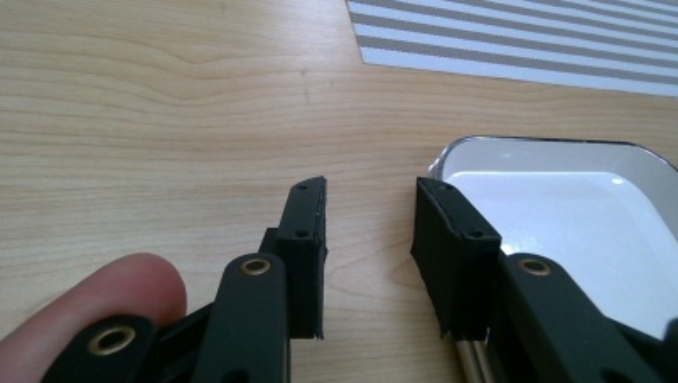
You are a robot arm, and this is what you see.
Which is nearer to the camera, would you say: the surface at (267, 7) or the surface at (206, 120)?
surface at (206, 120)
camera to the surface at (103, 307) distance pls
In metres, please. Number only.
0.063
I'm wondering how far the surface at (206, 120) is from the surface at (579, 184). In metres, please. Number only.
0.200
Tell me the distance from the viewpoint to the surface at (552, 255). In metres, please. Number only.
0.175
closer one? the surface at (462, 201) / the surface at (579, 184)
surface at (462, 201)
The surface at (103, 307) is how far from the surface at (267, 7)? In metres, please. Number only.
0.207
The surface at (592, 122) is how far from the camera? In metres, please. Number only.
0.253
